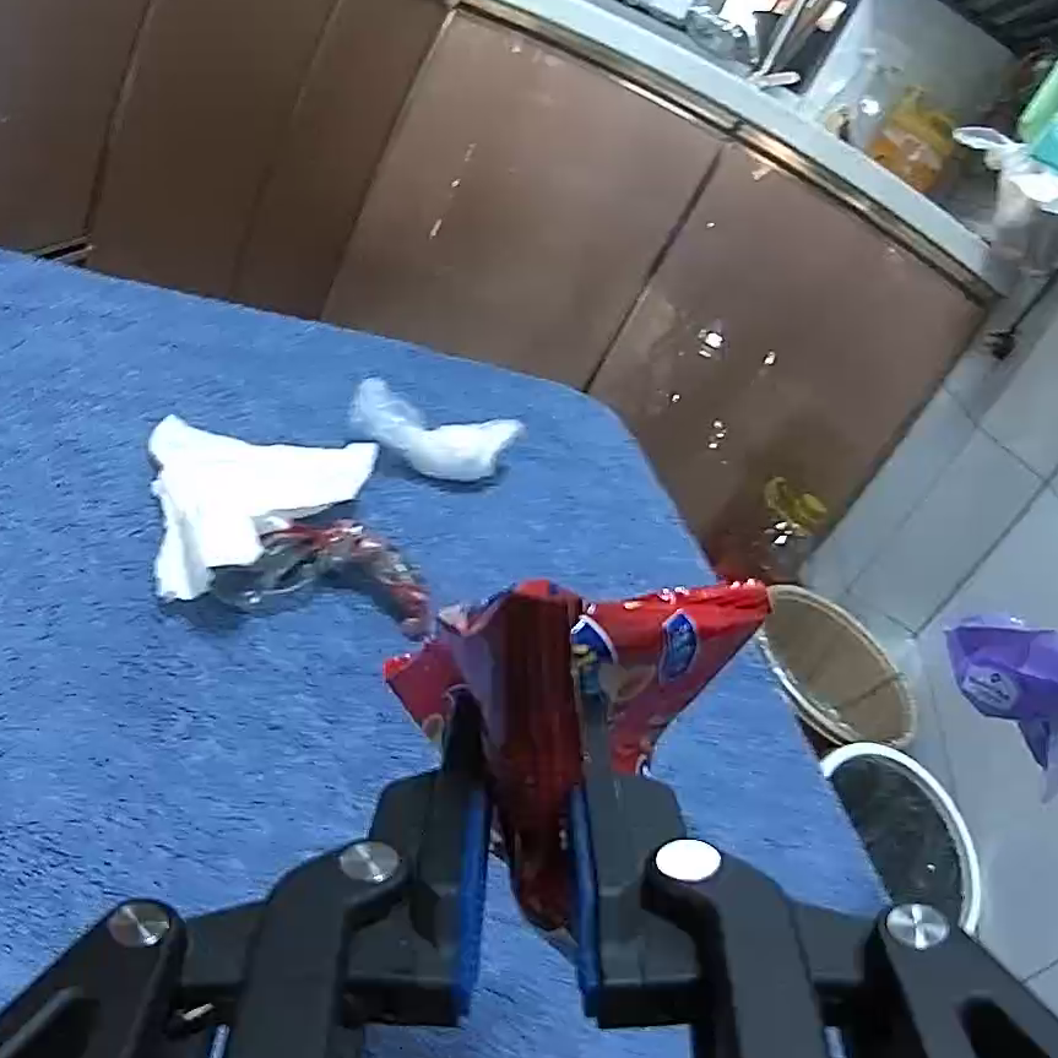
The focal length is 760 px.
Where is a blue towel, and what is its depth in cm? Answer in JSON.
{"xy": [19, 690], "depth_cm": 22.8}
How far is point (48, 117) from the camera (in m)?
0.432
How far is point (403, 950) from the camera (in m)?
0.067
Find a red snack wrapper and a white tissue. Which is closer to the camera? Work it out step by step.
Red snack wrapper: pixel (536, 652), depth: about 9.1 cm
White tissue: pixel (461, 452), depth: about 44.0 cm
Compare the depths: 9.1 < 44.0
Closer: red snack wrapper
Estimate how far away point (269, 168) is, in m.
0.789
